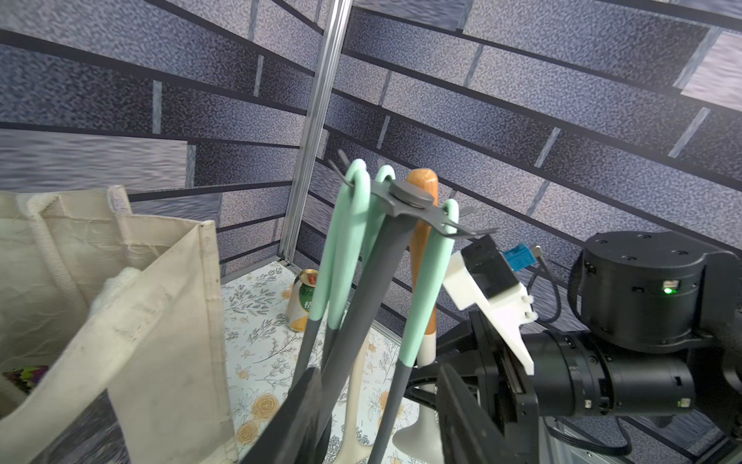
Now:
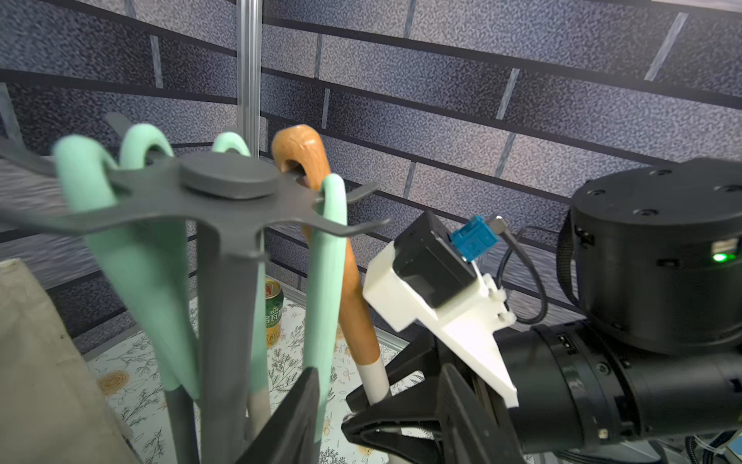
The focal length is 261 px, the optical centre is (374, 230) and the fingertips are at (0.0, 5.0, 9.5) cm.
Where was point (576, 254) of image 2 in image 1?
[583, 280]
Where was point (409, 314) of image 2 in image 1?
[471, 299]
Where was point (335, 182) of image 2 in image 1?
[453, 204]
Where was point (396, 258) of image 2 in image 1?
[466, 261]
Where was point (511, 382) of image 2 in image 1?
[530, 358]
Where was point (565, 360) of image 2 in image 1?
[567, 352]
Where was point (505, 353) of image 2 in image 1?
[526, 343]
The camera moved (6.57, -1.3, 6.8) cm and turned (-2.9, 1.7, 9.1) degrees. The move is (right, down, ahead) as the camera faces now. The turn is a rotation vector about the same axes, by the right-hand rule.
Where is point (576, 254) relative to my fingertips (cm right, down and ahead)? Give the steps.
In image 1: (583, 280)
Lens distortion: small, but non-square pixels can throw off triangulation
Depth ~ 12.8 cm
Right of the camera = (x - centre x) * depth / focal length = (576 - 374) * 12.8 / 261 = 9.9 cm
Down from the camera = (y - centre y) * depth / focal length = (254 - 230) * 12.8 / 261 = 1.2 cm
Offset = (right, down, depth) - fingertips = (9.9, 1.2, 12.8) - (0.0, 5.0, 9.5) = (9.9, -3.8, 3.3) cm
Between the fingers? no
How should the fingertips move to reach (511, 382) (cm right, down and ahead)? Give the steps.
In image 1: (530, 358)
Lens distortion: small
Corrected for the turn = (530, 358) rotated by (2.9, -1.7, -9.1) degrees = (533, 316)
Disparity in y = 316 - 382 = -66 px
Pixels from centre = 316 - 230 = 86 px
Depth = (focal length * move down - pixels from centre * move ahead) / disparity = (261 * (-1.3) - 86 * 6.8) / (-66) = (-339.3 - 584.8) / (-66) = -924.1 / (-66) = 14.0 cm
Right of the camera ~ 7.3 cm
Down from the camera ~ 7.6 cm
Offset = (right, down, depth) - fingertips = (7.3, 7.6, 14.0) - (0.0, 5.0, 9.5) = (7.3, 2.6, 4.5) cm
Between the fingers? no
